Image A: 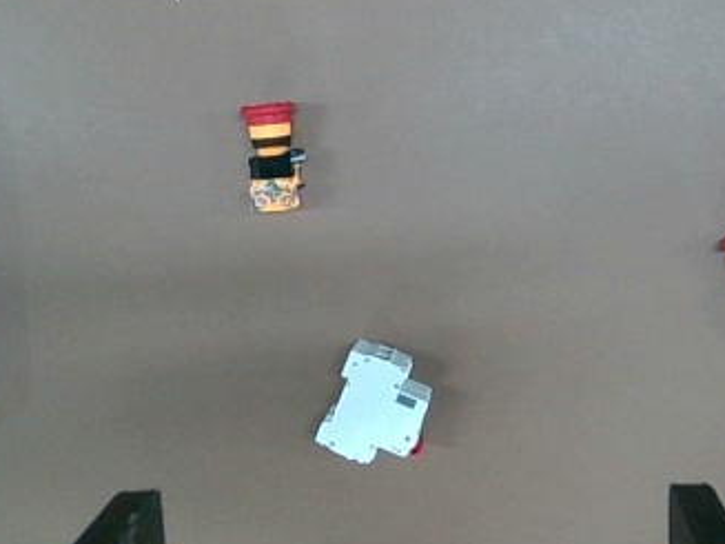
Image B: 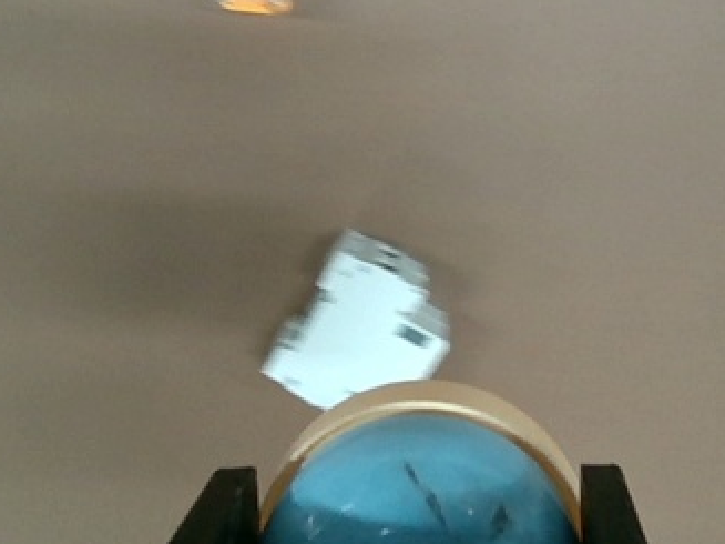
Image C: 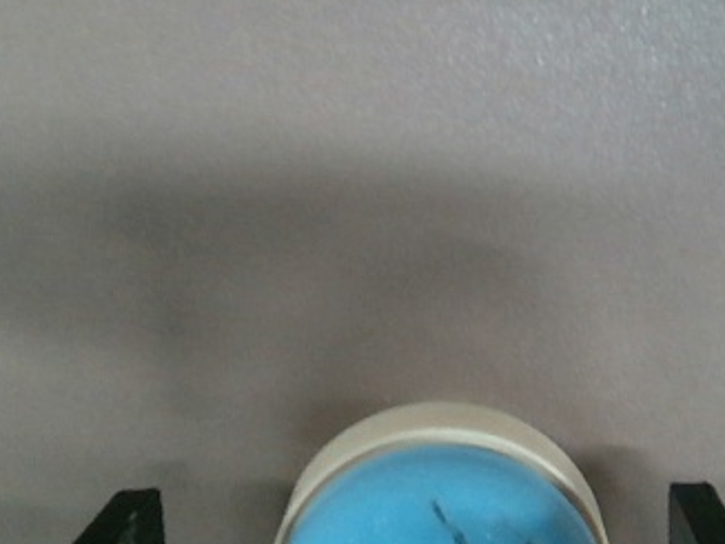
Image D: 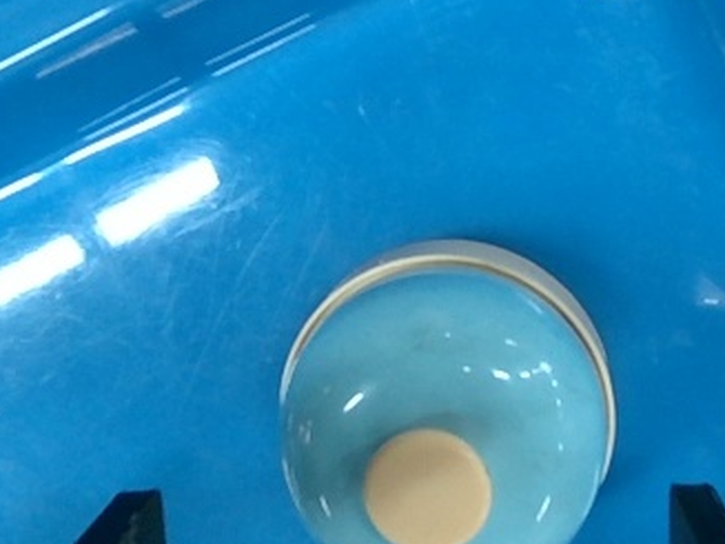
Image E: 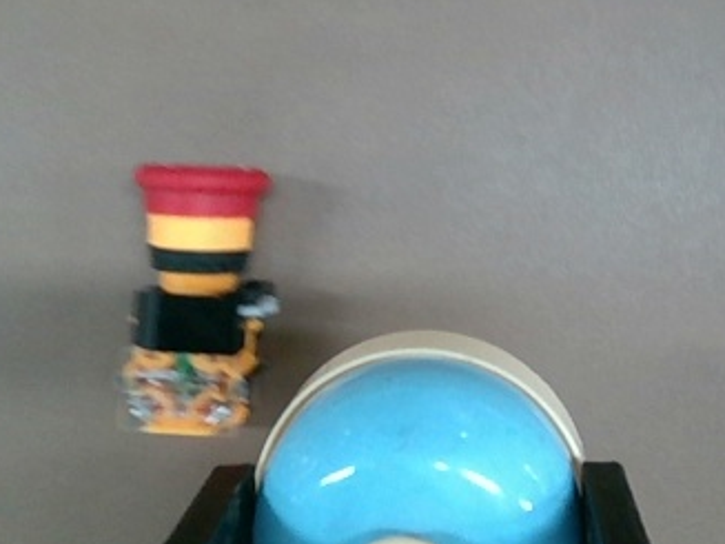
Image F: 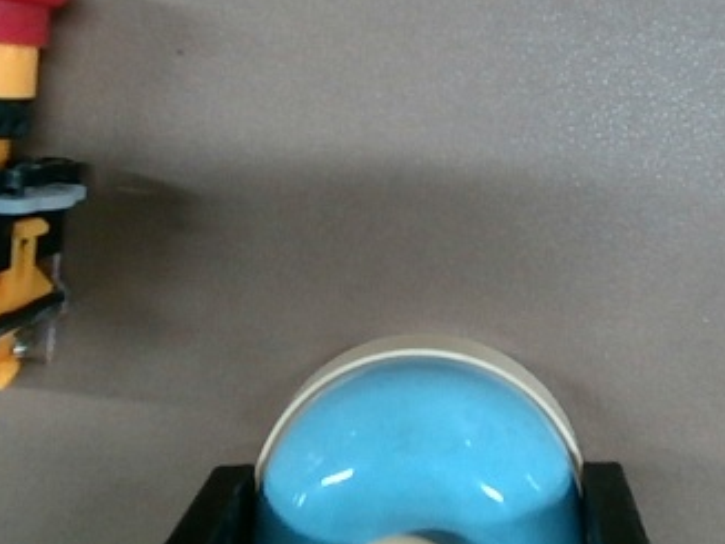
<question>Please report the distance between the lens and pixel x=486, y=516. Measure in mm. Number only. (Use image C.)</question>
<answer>138</answer>
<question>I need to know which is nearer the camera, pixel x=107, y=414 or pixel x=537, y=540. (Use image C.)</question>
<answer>pixel x=537, y=540</answer>
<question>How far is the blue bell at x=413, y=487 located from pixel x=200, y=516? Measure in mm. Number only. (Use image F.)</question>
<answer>35</answer>
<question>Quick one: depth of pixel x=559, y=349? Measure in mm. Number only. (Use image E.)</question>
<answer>270</answer>
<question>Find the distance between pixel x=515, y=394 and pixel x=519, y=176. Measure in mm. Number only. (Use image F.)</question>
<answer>42</answer>
